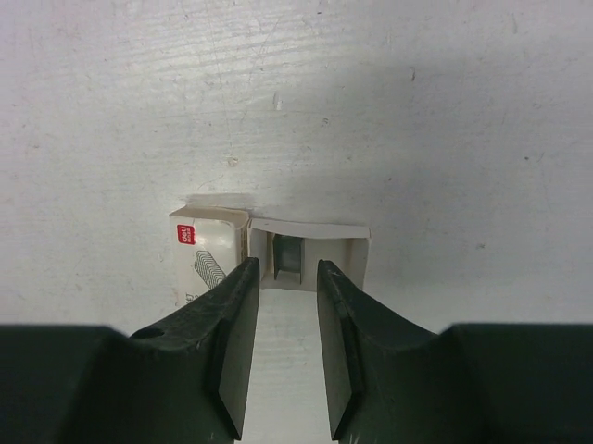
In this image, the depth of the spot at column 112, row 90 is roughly 6 inches.
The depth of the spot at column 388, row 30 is 5 inches.
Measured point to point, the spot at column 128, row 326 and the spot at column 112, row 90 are 5 inches apart.
